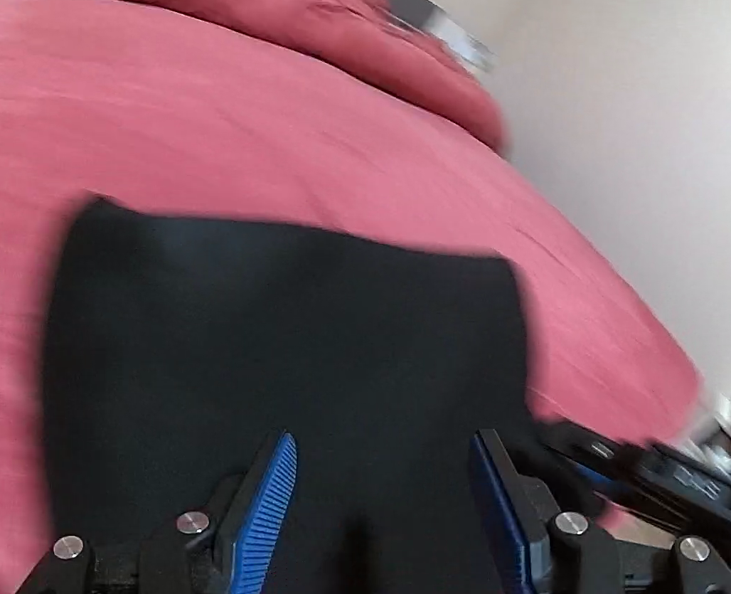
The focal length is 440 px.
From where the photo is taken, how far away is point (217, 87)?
1.949 feet

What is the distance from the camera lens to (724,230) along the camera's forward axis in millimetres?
1411

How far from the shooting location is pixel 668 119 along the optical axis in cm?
161.1

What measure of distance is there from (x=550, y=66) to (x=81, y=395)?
268.7cm

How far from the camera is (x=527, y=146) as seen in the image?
2261 millimetres

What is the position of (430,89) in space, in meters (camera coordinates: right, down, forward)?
(0.210, -0.693, 1.346)

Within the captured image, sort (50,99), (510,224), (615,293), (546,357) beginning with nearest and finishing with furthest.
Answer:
(50,99) < (546,357) < (510,224) < (615,293)

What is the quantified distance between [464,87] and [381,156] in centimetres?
96.6

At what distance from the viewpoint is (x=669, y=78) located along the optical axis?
5.215ft

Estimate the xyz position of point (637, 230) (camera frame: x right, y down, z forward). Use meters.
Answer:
(1.252, -0.324, 1.747)

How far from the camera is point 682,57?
151.8 cm

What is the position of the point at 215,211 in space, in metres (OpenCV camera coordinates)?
(-0.130, -0.075, 0.362)

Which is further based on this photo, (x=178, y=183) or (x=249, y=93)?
(x=249, y=93)

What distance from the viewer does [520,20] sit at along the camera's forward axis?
2289 millimetres

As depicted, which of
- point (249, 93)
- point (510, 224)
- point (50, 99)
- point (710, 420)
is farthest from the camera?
point (710, 420)

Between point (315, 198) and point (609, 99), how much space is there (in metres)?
2.115

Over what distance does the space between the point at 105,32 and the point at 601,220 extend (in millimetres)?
2078

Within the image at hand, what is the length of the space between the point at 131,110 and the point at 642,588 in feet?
1.833

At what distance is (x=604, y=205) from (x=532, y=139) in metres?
0.600

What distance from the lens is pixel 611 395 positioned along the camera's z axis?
1.811ft

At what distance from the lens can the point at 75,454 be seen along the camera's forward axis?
0.156 metres

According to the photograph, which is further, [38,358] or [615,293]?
[615,293]

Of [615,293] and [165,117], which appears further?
[615,293]
